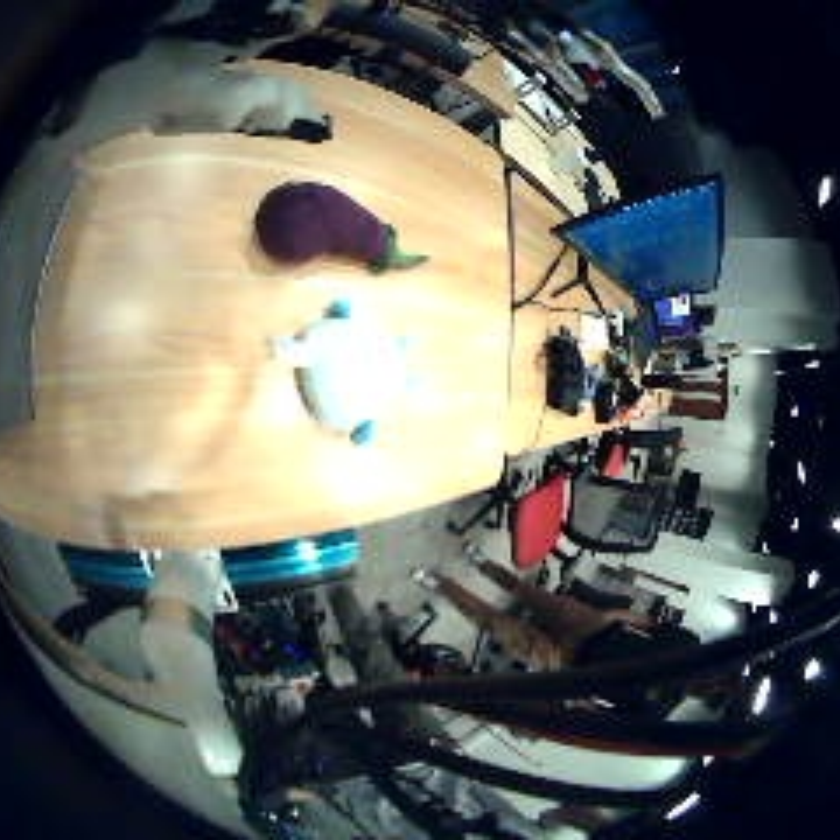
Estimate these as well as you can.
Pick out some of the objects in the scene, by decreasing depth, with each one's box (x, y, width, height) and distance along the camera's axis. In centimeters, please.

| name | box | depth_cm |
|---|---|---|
| red chair | [595, 434, 35, 46] | 167.6 |
| black office chair | [588, 427, 94, 53] | 146.7 |
| red chair | [448, 462, 122, 108] | 107.7 |
| white and blue toy | [273, 301, 137, 143] | 24.7 |

